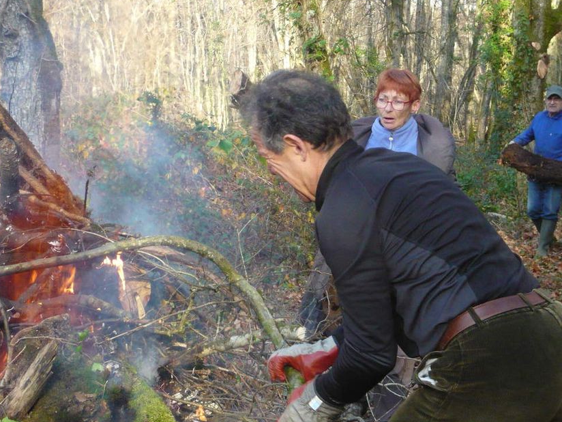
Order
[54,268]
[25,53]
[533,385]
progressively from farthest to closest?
[25,53] > [54,268] > [533,385]

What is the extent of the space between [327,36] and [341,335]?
902cm

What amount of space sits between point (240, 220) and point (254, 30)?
7940 millimetres

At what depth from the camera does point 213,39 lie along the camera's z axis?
54.2ft

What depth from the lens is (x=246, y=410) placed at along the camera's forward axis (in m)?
3.09

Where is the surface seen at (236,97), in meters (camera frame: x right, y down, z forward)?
(-0.32, -0.82, 3.84)

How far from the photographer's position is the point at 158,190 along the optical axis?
8.50m

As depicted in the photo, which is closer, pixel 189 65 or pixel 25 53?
pixel 25 53

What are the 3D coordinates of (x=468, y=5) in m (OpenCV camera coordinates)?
(8.13, -8.95, 23.26)

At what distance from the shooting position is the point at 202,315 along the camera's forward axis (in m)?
4.06

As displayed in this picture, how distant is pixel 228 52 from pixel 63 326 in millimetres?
15158

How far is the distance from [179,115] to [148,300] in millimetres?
6588

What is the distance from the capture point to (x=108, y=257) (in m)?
3.91

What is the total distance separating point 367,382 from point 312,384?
0.27 meters

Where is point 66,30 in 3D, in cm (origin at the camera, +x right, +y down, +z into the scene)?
(-989, -831, 2415)

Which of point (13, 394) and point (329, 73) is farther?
point (329, 73)

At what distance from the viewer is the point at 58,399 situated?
2.65 meters

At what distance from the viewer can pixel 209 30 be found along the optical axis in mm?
16664

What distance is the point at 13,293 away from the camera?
3579 mm

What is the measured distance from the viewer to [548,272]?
7.34 metres

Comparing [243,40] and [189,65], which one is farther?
[189,65]

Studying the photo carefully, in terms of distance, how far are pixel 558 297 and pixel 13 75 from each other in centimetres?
721

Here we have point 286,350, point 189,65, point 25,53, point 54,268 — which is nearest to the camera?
point 286,350
